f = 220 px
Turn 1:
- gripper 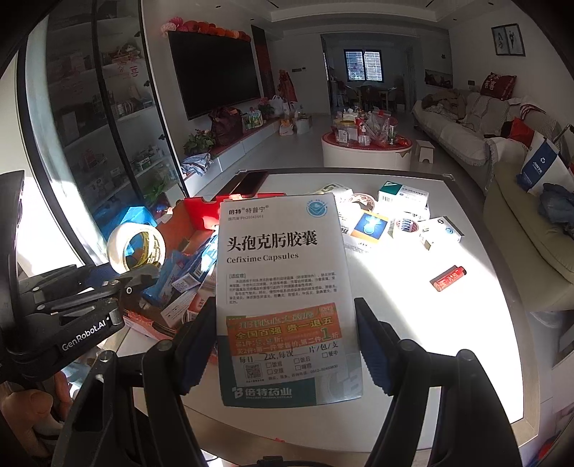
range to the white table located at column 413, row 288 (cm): 29.9
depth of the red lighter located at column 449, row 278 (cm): 29.0
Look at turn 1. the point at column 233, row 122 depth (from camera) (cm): 217.1
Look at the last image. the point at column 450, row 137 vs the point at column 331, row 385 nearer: point at column 331, row 385
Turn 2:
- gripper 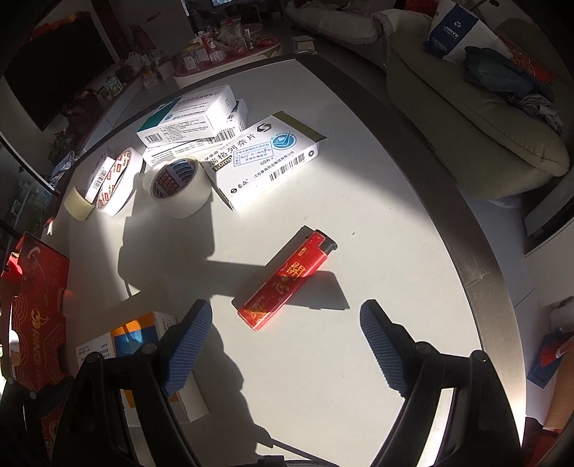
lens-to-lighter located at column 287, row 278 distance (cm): 13.5
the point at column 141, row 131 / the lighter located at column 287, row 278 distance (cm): 22.6
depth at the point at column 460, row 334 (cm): 10.7
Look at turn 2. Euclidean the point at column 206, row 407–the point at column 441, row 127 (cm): 99.7
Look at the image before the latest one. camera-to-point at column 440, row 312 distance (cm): 25.5
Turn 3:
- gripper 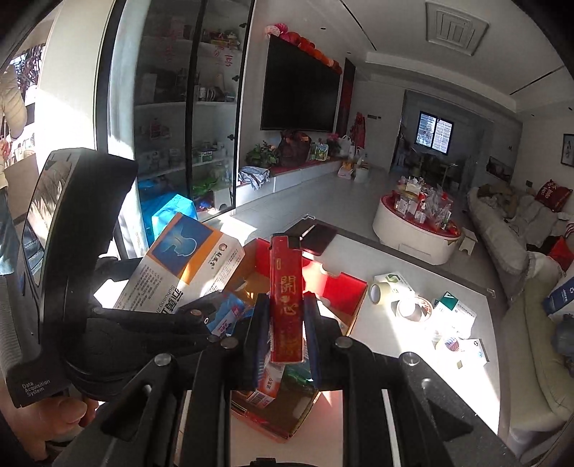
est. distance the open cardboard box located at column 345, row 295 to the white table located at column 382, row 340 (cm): 12.1
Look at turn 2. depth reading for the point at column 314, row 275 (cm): 14.3
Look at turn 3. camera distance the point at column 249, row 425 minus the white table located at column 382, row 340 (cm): -14.5
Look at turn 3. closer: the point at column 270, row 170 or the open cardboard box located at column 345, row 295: open cardboard box located at column 345, row 295
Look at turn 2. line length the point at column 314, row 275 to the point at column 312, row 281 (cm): 0.5
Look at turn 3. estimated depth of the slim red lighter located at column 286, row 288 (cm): 11.8
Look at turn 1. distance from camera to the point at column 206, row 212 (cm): 45.6
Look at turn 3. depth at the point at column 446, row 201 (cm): 122.8
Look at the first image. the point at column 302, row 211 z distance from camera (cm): 11.8
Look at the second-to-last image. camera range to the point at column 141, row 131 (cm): 18.5
